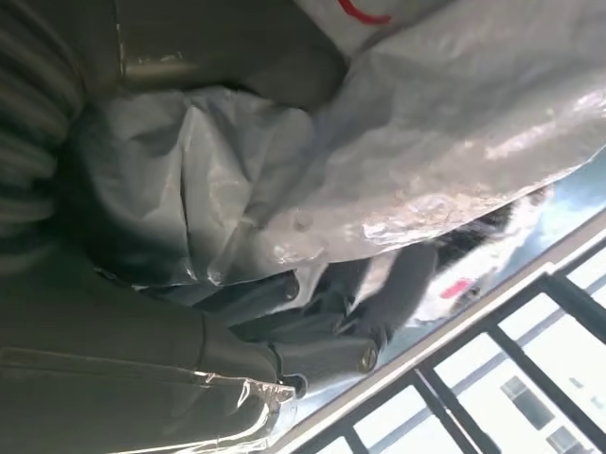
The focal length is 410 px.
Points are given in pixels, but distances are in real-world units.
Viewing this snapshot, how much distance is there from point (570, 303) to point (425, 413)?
45.59 inches

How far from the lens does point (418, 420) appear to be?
2.394 m

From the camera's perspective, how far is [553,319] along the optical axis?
2.442 meters

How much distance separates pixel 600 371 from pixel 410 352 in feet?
3.742

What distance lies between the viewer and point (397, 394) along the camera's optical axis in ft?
8.106

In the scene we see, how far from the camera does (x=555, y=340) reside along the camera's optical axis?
7.830 ft

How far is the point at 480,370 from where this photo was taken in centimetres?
244.8

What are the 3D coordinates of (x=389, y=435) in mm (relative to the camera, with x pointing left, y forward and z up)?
(-525, 2403, -1263)

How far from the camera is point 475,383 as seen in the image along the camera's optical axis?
2.419 metres

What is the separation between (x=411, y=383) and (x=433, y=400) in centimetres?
16.0

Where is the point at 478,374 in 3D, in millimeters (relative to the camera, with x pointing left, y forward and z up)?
(-1096, 2443, -919)

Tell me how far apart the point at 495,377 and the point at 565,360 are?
428 millimetres

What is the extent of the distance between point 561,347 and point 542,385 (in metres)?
0.266

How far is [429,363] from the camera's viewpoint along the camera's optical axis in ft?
8.347

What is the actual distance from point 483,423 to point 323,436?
943 millimetres

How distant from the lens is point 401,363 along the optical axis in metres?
2.243

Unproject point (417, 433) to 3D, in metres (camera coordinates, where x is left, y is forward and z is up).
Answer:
(-0.683, 2.362, -1.238)

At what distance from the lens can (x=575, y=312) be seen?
241.5 centimetres
